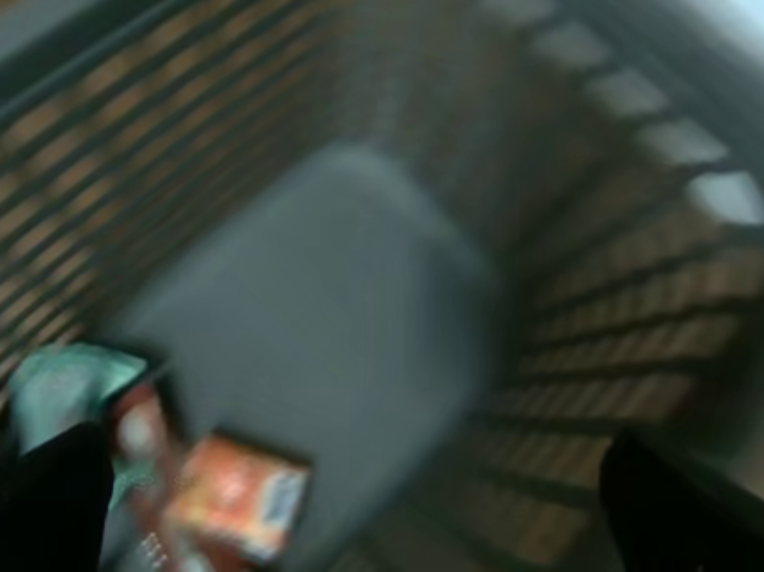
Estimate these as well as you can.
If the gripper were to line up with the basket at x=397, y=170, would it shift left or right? right
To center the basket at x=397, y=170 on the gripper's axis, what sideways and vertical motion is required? 3.7 cm to the right, 7.4 cm down
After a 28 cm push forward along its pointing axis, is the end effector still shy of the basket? yes
